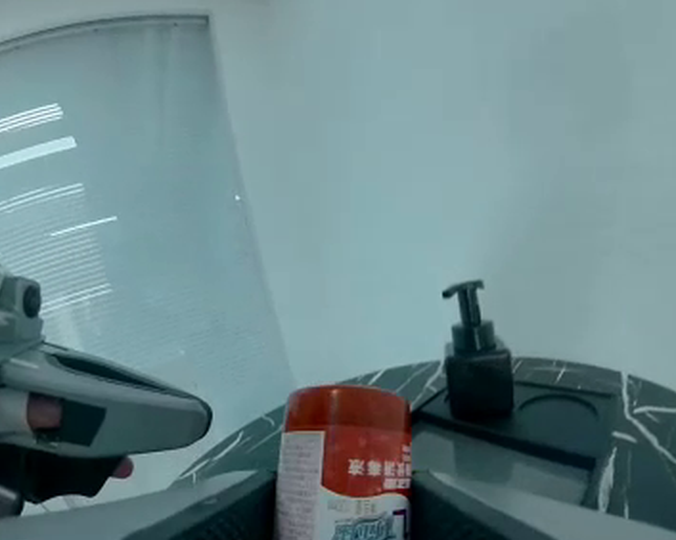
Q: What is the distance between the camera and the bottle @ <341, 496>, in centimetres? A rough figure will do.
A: 7
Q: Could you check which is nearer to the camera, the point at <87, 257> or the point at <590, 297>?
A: point at <590, 297>
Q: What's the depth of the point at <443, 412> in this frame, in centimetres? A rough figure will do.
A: 28
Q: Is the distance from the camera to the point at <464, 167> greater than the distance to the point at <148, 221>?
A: No
